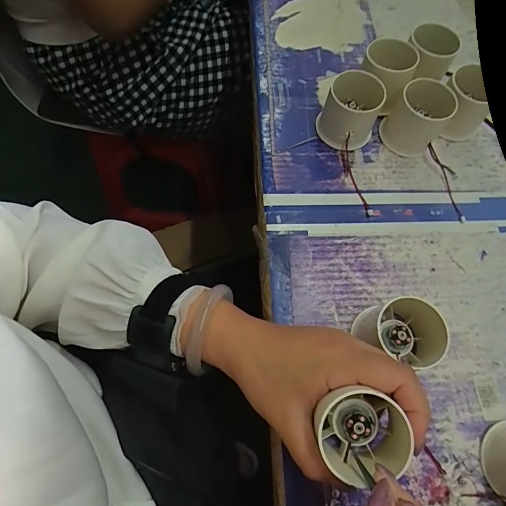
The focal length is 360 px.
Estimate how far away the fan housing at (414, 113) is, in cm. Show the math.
Edge pixels: (442, 83), (394, 153)
Physical span ~ 8.3 cm
Span in the image = sqrt((442 - 394)**2 + (153 - 83)**2) = 85 px
Depth = focal length * physical span / span in the image = 360 * 8.3 / 85 = 35.2 cm
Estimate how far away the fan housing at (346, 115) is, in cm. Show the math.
Edge pixels: (368, 72), (334, 148)
Physical span ~ 8.1 cm
Span in the image = sqrt((368 - 334)**2 + (148 - 72)**2) = 83 px
Depth = focal length * physical span / span in the image = 360 * 8.1 / 83 = 35.1 cm
